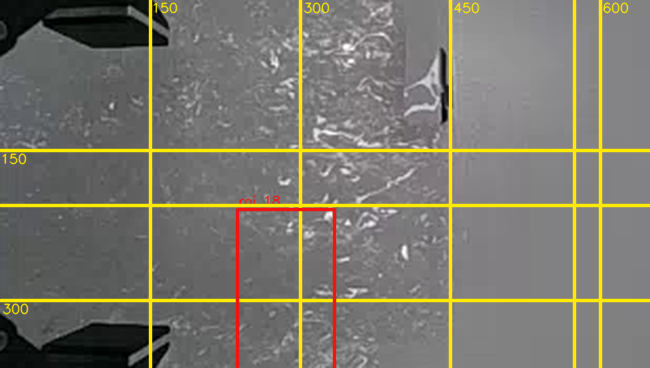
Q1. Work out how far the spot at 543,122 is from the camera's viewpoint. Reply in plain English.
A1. Roughly 0.205 m.

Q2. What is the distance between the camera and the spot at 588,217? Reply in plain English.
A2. 0.204 m.

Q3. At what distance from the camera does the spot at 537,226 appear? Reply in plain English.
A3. It's 0.205 m away.

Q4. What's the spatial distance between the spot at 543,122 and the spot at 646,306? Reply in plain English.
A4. roughly 0.103 m

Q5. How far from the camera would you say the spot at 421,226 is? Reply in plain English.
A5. 0.209 m or so.

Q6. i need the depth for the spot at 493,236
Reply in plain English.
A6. About 0.207 m from the camera.

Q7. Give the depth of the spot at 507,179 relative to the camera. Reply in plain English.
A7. Somewhere near 0.206 m.

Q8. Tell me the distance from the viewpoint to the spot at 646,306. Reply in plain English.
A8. About 0.205 m.

